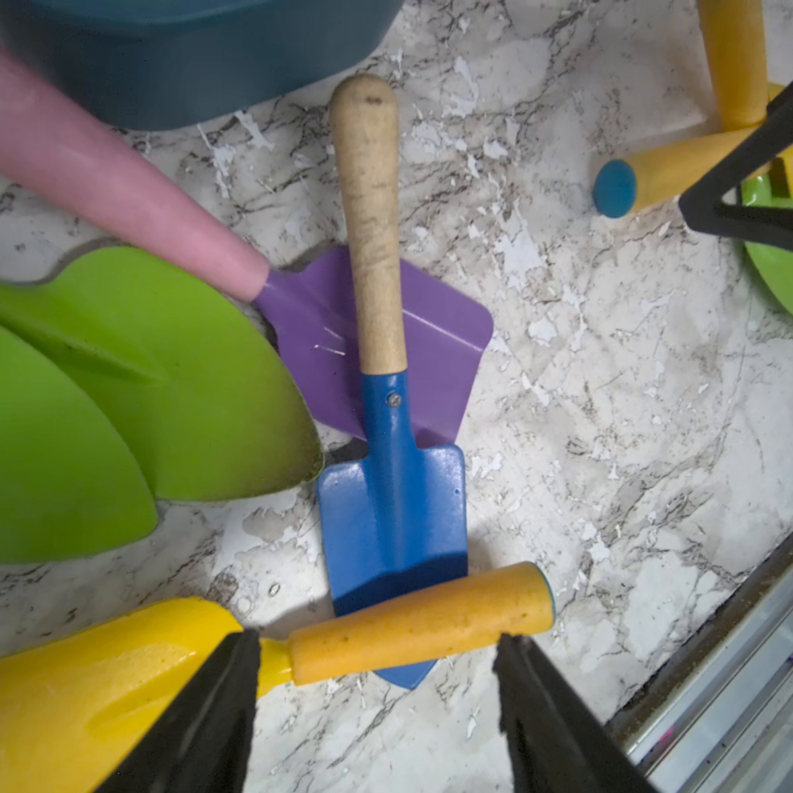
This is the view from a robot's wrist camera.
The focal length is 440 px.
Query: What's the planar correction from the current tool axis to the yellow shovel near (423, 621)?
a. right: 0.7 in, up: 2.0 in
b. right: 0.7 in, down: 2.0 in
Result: b. right: 0.7 in, down: 2.0 in
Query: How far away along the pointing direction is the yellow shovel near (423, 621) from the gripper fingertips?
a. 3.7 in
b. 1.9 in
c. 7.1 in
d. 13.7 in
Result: b. 1.9 in
